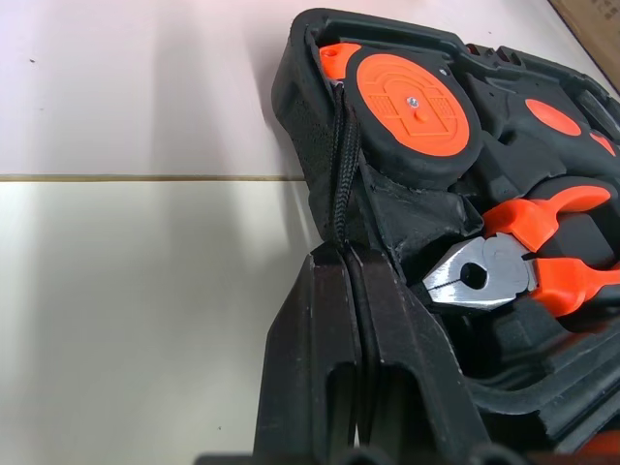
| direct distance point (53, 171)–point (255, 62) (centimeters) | 8.6 |
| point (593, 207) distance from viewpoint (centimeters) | 16.6 |
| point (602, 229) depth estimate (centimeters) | 16.4 |
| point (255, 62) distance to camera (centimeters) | 15.1 |
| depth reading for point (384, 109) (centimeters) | 11.5 |
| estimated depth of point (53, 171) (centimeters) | 10.0 |
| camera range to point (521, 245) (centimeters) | 12.2 |
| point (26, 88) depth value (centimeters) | 10.6 |
